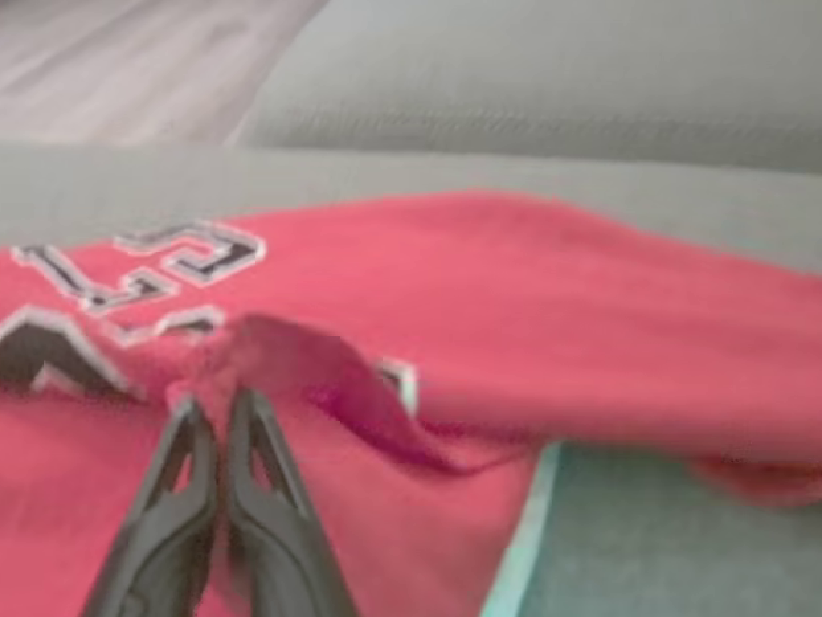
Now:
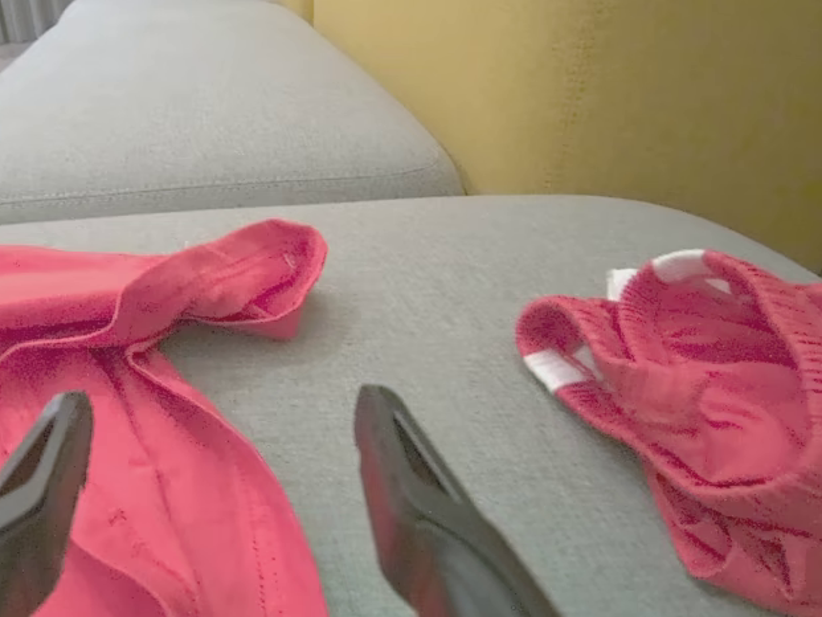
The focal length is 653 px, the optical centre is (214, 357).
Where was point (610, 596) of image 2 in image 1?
out of view
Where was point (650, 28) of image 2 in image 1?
out of view
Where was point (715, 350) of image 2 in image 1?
out of view
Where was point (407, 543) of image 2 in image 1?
on the gripper
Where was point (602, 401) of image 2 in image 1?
out of view
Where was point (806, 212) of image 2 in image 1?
out of view
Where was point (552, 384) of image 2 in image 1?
out of view
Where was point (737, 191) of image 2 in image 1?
out of view
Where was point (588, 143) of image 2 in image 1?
out of view
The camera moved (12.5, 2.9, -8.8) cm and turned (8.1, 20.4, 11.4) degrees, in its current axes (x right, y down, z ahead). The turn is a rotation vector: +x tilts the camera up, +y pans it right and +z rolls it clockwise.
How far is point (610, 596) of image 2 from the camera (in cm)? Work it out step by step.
In image 1: out of view, so can't triangulate
Depth by eye ≈ 17.4 cm
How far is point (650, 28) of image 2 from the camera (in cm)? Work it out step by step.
In image 1: out of view, so can't triangulate
Depth by eye ≈ 46.1 cm
